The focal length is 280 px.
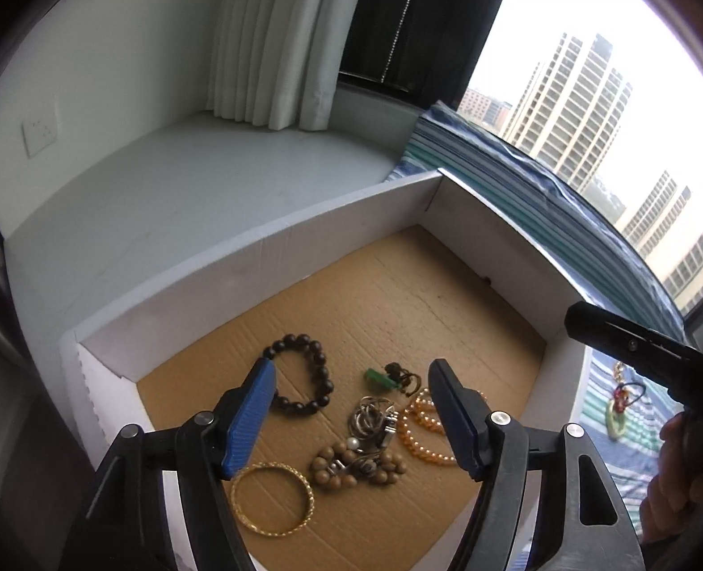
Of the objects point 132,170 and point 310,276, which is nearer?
point 310,276

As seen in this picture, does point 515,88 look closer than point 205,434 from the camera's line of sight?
No

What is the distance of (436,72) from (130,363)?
32.88 inches

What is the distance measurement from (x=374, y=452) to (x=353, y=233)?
0.237m

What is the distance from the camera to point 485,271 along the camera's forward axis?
388mm

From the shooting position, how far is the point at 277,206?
1.306 feet

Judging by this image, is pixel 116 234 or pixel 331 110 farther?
pixel 331 110

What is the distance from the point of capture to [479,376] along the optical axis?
0.285 meters

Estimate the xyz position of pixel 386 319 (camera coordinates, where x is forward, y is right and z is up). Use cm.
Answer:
(30.8, 3.9, -3.8)

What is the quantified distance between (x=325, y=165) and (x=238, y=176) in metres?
0.171

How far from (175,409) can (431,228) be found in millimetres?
422

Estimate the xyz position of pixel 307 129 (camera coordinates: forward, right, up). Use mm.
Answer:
(612, -109, 393)

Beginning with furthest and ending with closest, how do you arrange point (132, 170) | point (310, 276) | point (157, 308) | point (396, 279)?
point (132, 170)
point (396, 279)
point (310, 276)
point (157, 308)

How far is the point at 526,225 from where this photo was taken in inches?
21.79

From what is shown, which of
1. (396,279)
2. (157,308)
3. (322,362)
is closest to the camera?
(157,308)

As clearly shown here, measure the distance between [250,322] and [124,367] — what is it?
0.136m

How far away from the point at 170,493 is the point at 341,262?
1.002 ft

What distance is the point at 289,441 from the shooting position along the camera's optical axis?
0.669ft

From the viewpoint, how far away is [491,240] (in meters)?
0.360

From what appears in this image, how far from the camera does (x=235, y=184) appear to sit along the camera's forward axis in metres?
0.413

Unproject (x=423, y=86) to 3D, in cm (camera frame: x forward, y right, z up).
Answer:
(58.2, 19.4, 53.6)

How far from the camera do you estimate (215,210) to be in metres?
0.365

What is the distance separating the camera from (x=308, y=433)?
0.697ft
